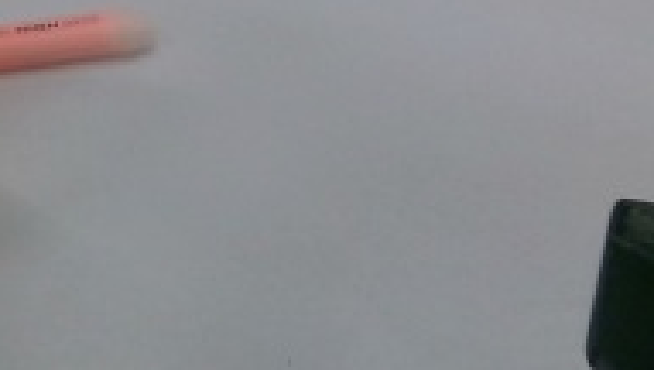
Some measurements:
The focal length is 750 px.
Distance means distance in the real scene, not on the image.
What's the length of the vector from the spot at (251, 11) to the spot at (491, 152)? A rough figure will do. 6 inches
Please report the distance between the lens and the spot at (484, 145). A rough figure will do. 11 inches
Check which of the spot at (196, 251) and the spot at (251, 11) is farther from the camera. The spot at (251, 11)
